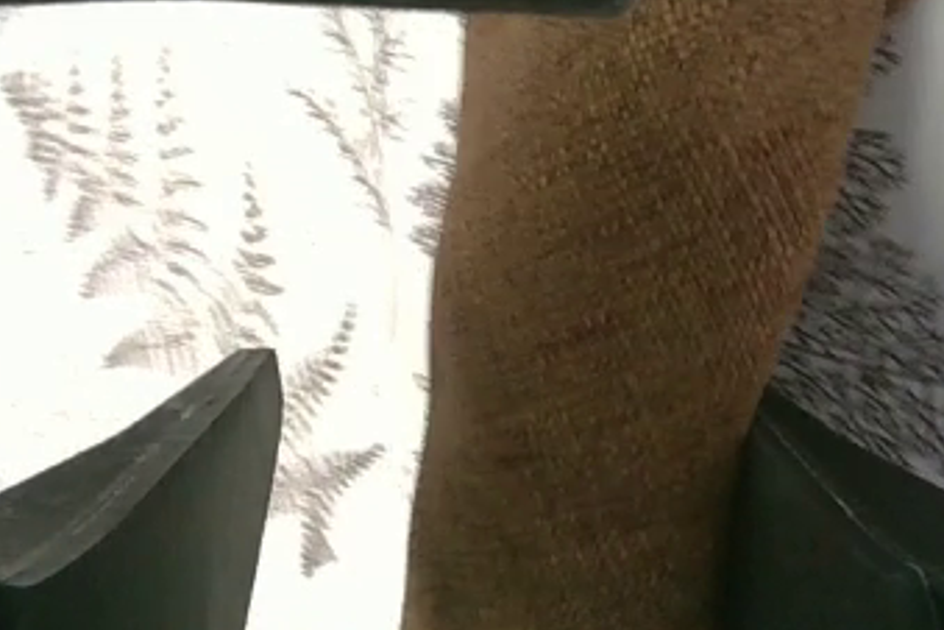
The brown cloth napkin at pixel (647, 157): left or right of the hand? Hmm, right.
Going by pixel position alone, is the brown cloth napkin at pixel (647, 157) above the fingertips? Yes.
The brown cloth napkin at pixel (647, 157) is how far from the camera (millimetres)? The brown cloth napkin at pixel (647, 157) sits about 105mm away.
